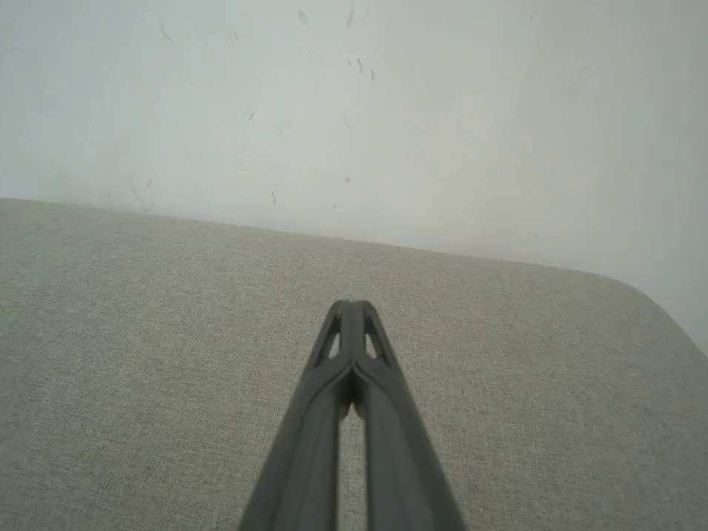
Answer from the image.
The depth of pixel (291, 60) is 0.498 m.
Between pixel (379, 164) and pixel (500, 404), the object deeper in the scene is pixel (379, 164).
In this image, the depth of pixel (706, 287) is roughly 0.590 m.
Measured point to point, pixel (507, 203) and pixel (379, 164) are 0.206 m apart.
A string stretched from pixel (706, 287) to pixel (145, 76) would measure 0.959 m.
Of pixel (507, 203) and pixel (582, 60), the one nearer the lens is pixel (582, 60).
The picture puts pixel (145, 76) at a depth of 0.538 m.
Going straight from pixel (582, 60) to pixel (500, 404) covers 0.435 m.
